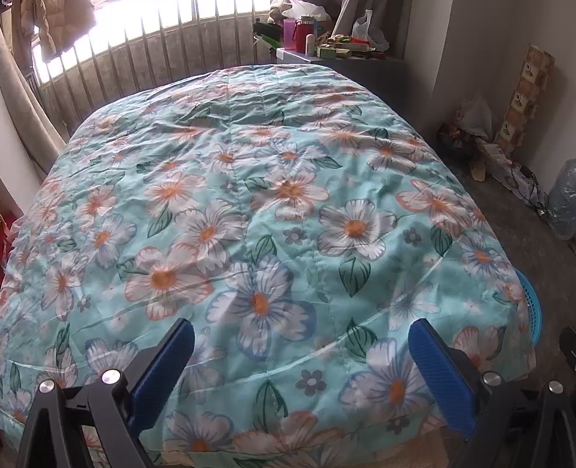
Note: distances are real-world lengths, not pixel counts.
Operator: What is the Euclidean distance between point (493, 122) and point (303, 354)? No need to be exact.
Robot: Roughly 176 centimetres.
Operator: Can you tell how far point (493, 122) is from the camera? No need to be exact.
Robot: Roughly 115 centimetres.
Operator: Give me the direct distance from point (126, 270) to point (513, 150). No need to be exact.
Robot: Roughly 178 centimetres.
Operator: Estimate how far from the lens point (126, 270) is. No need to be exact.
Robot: Roughly 19 centimetres.
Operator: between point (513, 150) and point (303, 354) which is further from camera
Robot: Point (513, 150).
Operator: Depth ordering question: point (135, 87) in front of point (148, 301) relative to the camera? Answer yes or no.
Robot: No.
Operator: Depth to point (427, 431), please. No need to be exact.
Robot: Roughly 13 centimetres.
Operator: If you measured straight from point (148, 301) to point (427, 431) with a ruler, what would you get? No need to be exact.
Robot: Roughly 23 centimetres.
